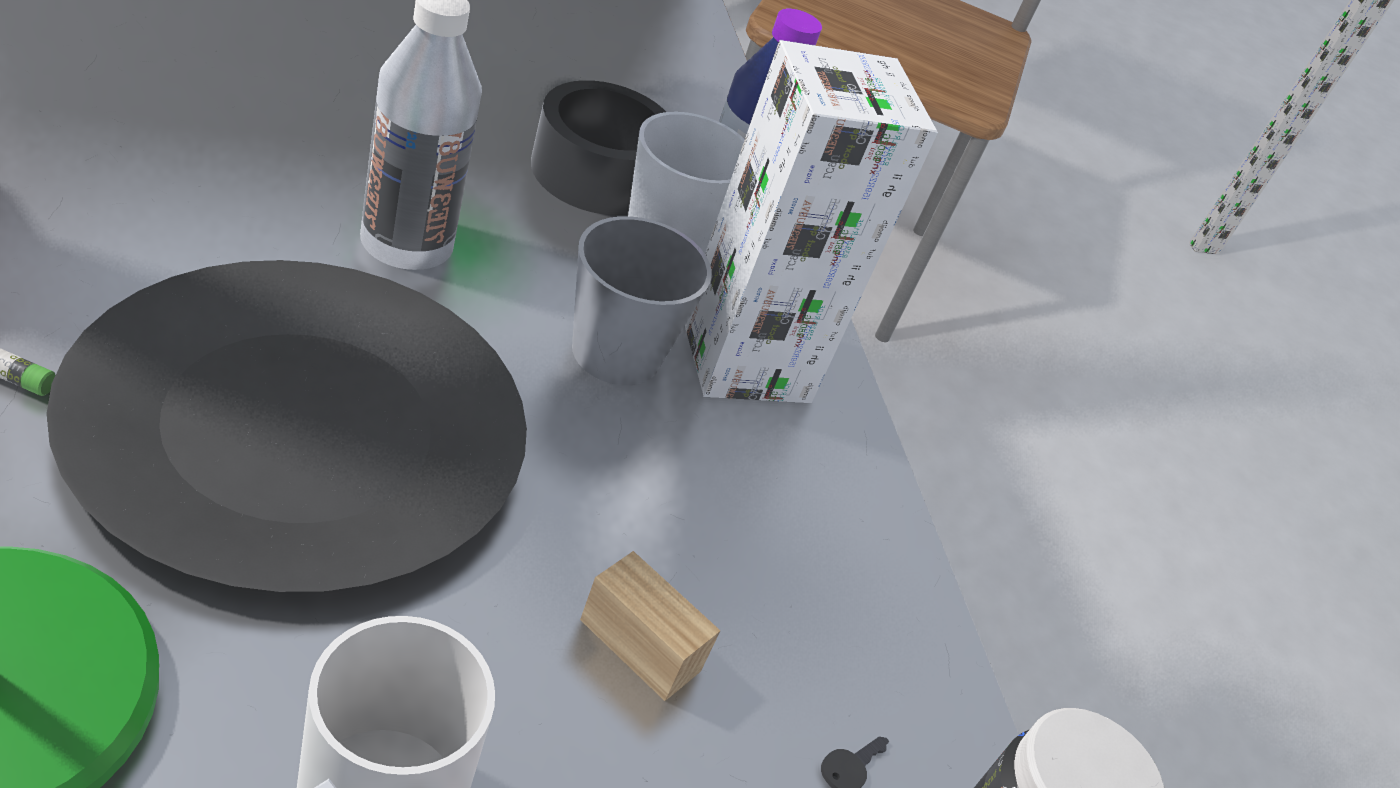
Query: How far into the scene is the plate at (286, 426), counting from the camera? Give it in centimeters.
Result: 69.2cm.
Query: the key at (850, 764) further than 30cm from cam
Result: Yes.
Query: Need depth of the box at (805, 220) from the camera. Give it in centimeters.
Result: 71.7cm.
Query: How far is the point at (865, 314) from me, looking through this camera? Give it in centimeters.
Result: 233.3cm.
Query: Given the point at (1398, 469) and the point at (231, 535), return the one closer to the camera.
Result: The point at (231, 535).
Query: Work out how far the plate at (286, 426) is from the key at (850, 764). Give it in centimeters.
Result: 34.4cm.
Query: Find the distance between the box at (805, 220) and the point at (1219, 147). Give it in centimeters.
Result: 287.9cm.
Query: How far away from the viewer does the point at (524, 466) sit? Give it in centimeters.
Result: 72.3cm.
